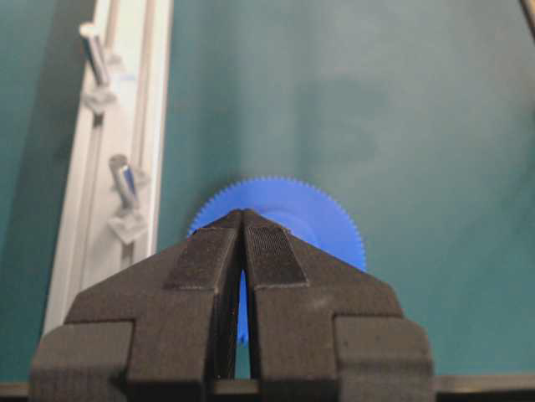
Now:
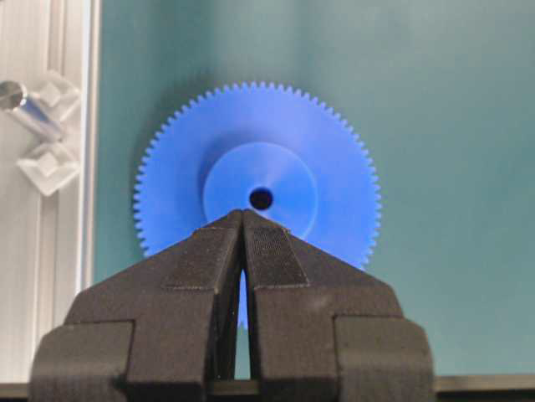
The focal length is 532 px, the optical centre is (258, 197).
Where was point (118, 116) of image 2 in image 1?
[174, 199]
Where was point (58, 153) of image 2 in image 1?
[136, 215]
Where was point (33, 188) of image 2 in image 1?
[117, 239]
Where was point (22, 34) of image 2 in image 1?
[113, 142]
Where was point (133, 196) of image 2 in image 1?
hidden
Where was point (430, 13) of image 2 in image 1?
[393, 132]
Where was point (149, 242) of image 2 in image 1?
hidden
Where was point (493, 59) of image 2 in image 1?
[442, 161]
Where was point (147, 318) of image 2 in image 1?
on the gripper
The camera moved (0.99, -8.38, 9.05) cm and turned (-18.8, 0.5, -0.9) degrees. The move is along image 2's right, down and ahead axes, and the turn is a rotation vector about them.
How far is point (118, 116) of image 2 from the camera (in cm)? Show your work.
Same point in image 1: (174, 199)
Lens distortion: small
Corrected for the turn = (174, 199) rotated by (18.8, -0.5, 0.9) degrees = (166, 17)
Shift in y = 17 − 116 = -99 px
Pixels from centre = 17 − 197 = -180 px
Depth = (focal length × move down − pixels from centre × move ahead) / shift = (532 × (-8.38) − (-180) × 9.05) / (-99) = (-4458.16 − (-1629)) / (-99) = -2829.16 / (-99) = 28.6 cm
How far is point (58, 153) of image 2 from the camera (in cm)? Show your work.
Same point in image 1: (136, 215)
Lens distortion: small
Corrected for the turn = (136, 215) rotated by (18.8, -0.5, 0.9) degrees = (127, 33)
Shift in y = 33 − 153 = -120 px
Pixels from centre = 33 − 197 = -164 px
Depth = (focal length × move down − pixels from centre × move ahead) / shift = (532 × (-8.38) − (-164) × 9.05) / (-120) = (-4458.16 − (-1484.2)) / (-120) = -2973.96 / (-120) = 24.8 cm
